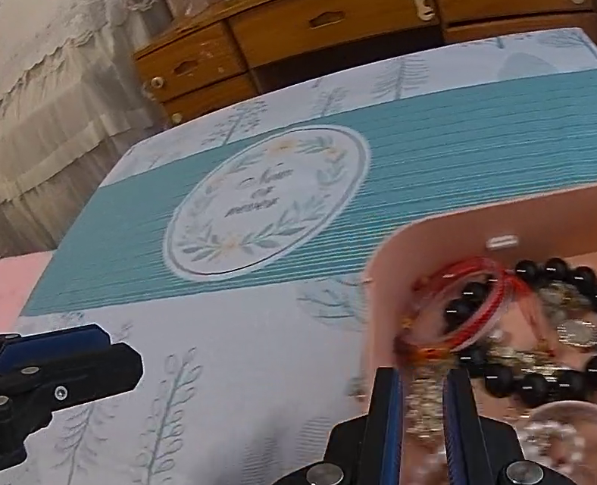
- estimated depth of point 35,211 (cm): 169.4
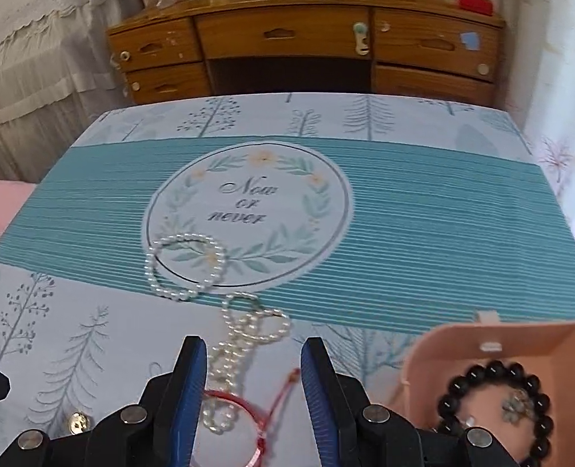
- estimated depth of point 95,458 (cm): 5.4
